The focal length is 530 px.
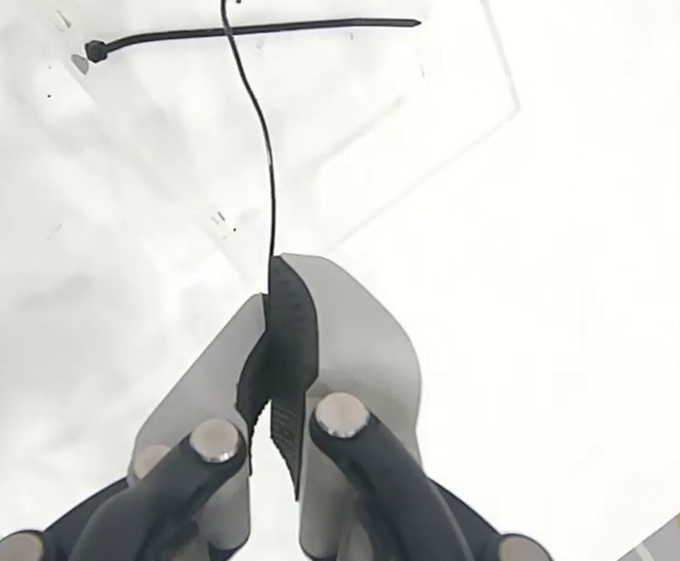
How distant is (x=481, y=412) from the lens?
0.31m

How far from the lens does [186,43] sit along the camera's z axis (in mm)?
154

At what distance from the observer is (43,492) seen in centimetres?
20.9

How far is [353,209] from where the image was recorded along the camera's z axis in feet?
0.68

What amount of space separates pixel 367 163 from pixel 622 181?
0.14 meters

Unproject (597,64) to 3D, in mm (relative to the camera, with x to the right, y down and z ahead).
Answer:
(105, -88, 223)

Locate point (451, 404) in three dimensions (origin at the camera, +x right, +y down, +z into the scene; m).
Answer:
(0.057, 0.067, 0.293)

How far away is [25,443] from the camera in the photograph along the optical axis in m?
0.20

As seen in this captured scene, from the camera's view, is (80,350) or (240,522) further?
(80,350)

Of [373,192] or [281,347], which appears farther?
[373,192]

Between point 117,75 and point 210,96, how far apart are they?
0.03 metres

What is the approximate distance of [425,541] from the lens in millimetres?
67

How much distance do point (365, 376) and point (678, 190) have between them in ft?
0.87

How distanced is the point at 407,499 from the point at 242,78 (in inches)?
5.44

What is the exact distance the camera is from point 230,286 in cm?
20.1

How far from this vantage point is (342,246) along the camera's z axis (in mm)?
214

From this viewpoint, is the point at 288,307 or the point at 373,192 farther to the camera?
the point at 373,192
